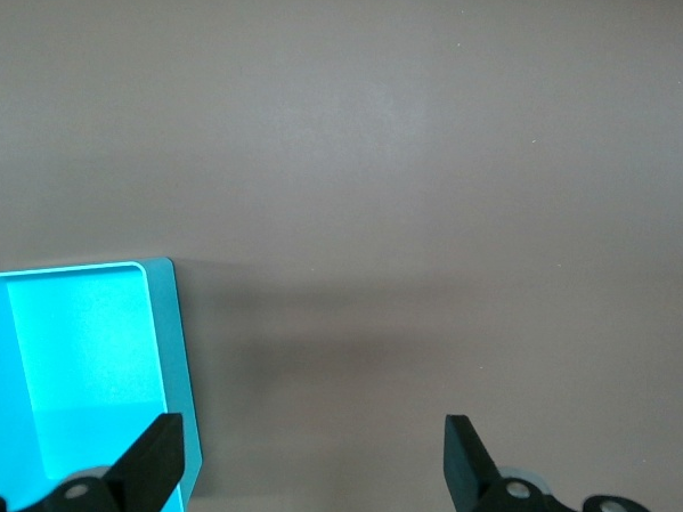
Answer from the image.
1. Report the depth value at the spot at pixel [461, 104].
54.8 centimeters
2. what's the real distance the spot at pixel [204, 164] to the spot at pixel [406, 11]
31.0 centimeters
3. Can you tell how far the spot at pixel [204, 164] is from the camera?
55.7 centimeters
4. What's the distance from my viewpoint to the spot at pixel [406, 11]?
53.0 centimeters
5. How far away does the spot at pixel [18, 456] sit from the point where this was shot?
57.3 centimeters
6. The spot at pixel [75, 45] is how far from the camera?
53.3 centimeters
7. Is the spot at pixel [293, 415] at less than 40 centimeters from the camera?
No
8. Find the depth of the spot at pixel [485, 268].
58.1 centimeters
